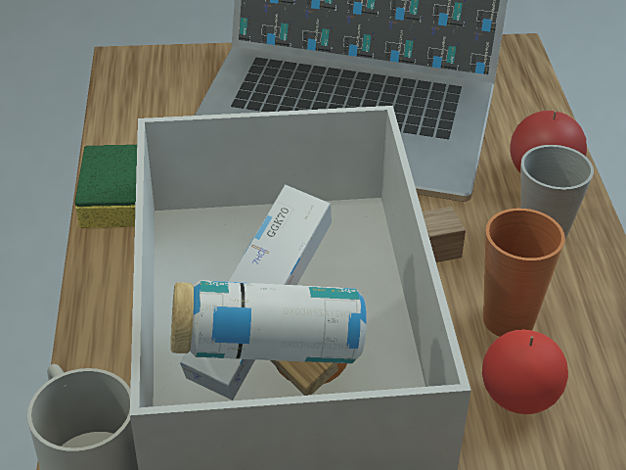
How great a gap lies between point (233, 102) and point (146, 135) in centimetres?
22.3

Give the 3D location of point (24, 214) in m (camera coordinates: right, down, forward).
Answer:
(-0.658, -0.046, 2.474)

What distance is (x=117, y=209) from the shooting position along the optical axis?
1.130 m

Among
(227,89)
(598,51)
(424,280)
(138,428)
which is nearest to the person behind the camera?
(138,428)

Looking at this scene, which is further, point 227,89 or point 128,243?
point 227,89

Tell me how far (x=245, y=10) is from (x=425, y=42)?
0.234 metres

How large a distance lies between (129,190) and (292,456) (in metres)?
0.395

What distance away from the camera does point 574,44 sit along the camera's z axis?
3.046 meters

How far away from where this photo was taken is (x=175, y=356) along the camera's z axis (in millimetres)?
1010

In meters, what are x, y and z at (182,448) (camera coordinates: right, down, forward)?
(-0.102, 0.167, 0.844)

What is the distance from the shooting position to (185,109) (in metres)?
1.311

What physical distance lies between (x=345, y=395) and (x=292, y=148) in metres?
0.371

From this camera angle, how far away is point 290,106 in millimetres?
1298

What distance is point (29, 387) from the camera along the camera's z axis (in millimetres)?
2095

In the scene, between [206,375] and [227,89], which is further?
[227,89]

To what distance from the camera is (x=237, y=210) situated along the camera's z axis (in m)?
1.168

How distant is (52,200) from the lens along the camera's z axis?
2.513 m
